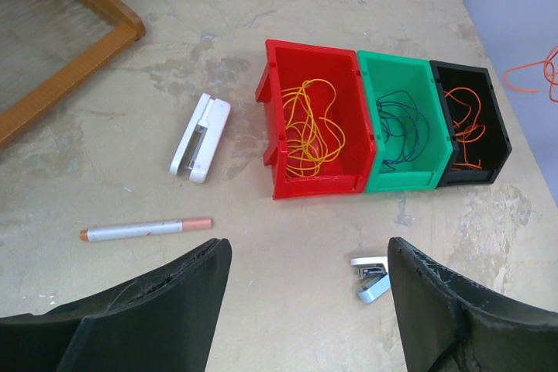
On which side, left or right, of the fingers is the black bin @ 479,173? right
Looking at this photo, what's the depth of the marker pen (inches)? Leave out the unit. 13.5
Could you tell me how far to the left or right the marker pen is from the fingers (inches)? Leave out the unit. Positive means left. 7.0
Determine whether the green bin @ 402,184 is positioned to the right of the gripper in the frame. yep
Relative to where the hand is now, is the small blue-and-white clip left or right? right
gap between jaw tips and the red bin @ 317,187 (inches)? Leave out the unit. 10.1
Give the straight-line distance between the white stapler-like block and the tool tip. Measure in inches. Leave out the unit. 11.0
